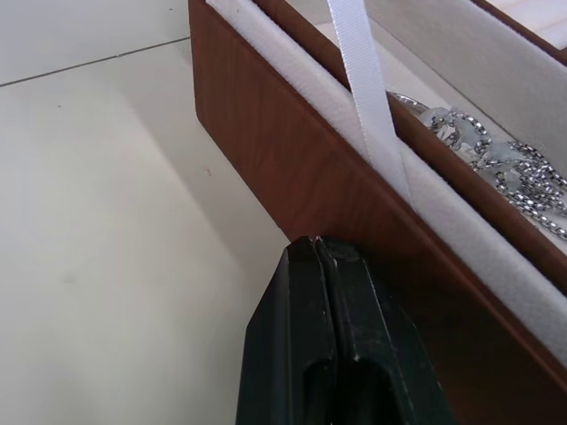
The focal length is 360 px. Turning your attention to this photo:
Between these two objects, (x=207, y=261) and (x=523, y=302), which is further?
(x=207, y=261)

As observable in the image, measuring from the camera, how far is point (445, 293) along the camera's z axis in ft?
0.237

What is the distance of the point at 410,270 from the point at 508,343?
0.022 m

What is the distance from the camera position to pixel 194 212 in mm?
121

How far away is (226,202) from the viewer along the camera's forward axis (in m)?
0.125

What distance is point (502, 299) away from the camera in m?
0.066

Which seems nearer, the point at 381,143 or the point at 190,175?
the point at 381,143

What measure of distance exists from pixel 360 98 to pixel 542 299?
0.050 metres

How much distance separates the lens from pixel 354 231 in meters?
0.085

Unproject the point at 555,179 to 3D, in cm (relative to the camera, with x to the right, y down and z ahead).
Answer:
(11.0, -1.3, 14.3)

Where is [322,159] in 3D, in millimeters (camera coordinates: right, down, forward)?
(9, -12, 84)

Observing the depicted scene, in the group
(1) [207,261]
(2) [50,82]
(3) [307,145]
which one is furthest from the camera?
(2) [50,82]

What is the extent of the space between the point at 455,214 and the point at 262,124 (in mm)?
57

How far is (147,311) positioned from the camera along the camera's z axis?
3.97 inches

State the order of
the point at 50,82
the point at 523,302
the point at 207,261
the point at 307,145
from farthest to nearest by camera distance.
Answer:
the point at 50,82 > the point at 207,261 > the point at 307,145 > the point at 523,302

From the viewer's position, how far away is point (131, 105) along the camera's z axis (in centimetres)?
14.2

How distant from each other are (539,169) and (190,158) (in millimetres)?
139

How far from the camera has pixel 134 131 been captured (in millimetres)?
136

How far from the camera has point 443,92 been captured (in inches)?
6.60

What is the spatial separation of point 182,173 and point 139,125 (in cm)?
2.9

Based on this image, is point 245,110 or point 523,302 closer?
point 523,302

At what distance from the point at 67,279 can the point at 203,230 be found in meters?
0.041

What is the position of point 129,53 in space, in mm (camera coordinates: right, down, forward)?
(-68, -71, 158)
